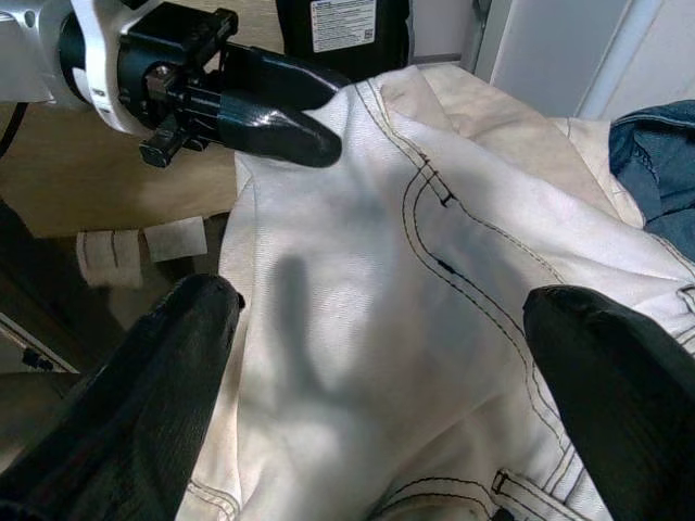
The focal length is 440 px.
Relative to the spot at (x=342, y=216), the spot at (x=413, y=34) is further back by 25.6 centimetres.
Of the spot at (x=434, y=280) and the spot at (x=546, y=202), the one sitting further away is the spot at (x=546, y=202).
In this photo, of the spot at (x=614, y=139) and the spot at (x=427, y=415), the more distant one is the spot at (x=614, y=139).
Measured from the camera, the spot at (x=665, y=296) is 20.4 centimetres away.
